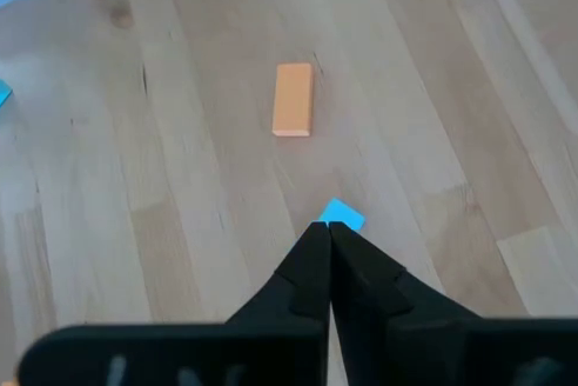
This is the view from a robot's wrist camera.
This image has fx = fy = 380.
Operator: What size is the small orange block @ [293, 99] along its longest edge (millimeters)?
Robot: 64 millimeters
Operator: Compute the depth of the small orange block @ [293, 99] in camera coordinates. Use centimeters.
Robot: 32.6 centimeters
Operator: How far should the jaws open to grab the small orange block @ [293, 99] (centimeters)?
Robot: 3.2 centimeters
